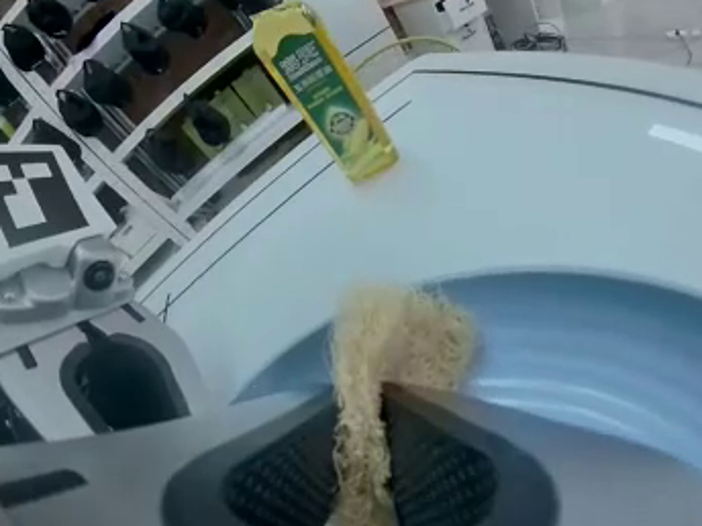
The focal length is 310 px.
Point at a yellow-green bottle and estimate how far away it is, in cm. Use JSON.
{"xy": [296, 51], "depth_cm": 18.9}
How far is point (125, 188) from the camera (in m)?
1.247
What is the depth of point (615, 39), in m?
1.528
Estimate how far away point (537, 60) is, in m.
0.251
